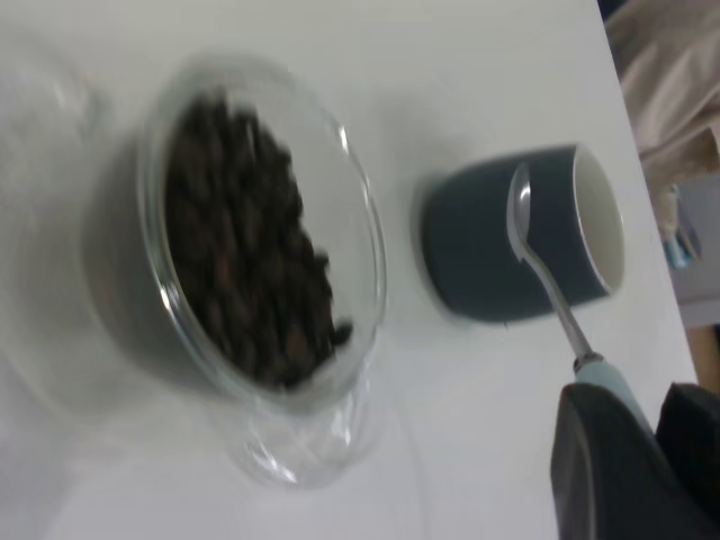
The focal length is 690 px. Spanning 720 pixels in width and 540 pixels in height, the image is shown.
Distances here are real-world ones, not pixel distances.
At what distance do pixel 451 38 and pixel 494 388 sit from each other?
0.769 feet

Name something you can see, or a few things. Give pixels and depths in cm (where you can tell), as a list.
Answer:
- coffee cup [484, 242]: 36.2 cm
- spoon [537, 262]

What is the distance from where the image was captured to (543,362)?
50.1 cm

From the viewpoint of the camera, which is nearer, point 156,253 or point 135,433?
point 156,253

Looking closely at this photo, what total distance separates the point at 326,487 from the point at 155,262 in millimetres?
174

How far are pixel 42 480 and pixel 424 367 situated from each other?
0.21 metres

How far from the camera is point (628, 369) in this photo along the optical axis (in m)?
0.67

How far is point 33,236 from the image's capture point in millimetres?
207

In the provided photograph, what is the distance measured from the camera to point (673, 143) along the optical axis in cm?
110.8

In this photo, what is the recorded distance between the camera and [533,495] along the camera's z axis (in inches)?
17.76

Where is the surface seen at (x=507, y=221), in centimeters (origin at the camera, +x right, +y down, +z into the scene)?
(7.2, -2.9, 35.4)

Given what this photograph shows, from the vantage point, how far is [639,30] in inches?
34.81

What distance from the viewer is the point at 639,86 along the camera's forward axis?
91.3 centimetres

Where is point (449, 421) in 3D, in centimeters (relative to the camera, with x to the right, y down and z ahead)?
(4.5, 8.0, 38.3)

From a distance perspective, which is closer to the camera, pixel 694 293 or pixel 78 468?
pixel 78 468

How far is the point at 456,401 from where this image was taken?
39.3 cm

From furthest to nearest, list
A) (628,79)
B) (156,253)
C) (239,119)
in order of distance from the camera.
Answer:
(628,79) → (239,119) → (156,253)

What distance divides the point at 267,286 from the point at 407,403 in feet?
0.63
